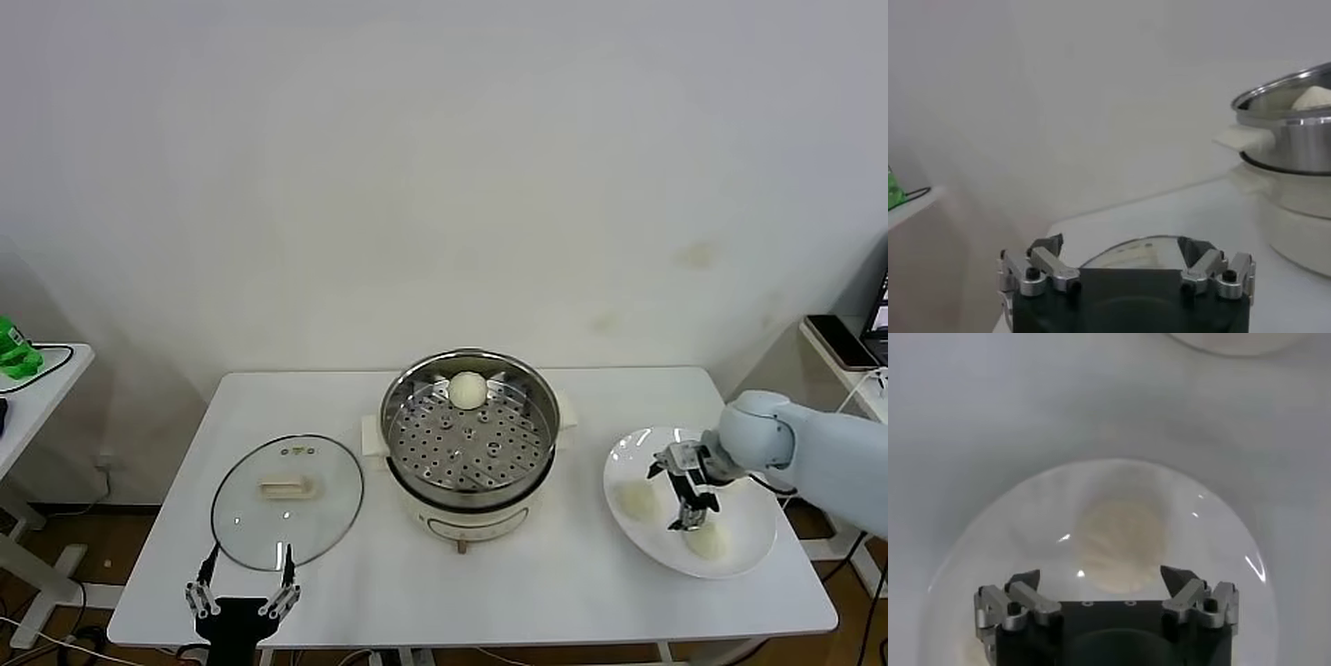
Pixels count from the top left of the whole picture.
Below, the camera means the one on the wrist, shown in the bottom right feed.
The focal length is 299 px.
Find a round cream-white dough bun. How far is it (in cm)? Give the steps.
Pixel: (1122, 544)
Endpoints: (1104, 501), (1136, 590)
Apparent span = √((1136 - 1104)² + (590 - 501)²) = 95 px
Physical span ≈ 8.8 cm
Depth = focal length × physical span / apparent span = 299 × 8.8 / 95 = 27.7 cm
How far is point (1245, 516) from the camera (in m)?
0.298
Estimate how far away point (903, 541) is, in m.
0.241
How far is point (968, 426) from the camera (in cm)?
24.8
